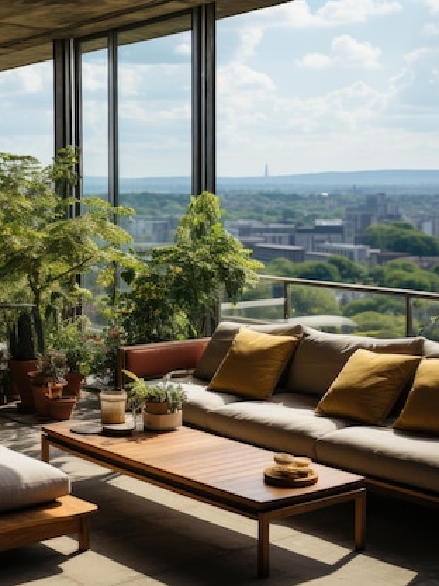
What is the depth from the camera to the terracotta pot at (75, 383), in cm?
844.5
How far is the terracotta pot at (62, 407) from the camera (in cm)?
806.2
